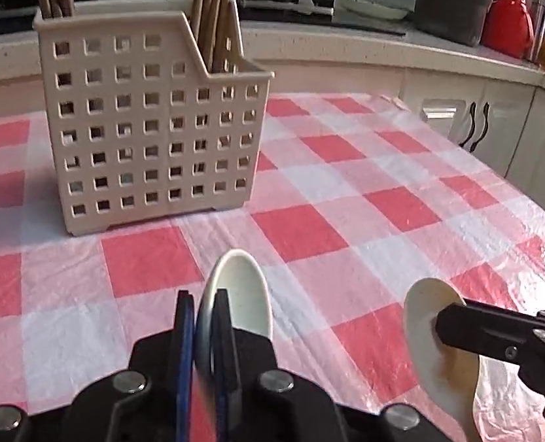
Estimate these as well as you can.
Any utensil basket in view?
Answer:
Yes.
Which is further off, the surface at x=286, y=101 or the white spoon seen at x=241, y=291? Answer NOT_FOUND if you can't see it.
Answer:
The surface at x=286, y=101.
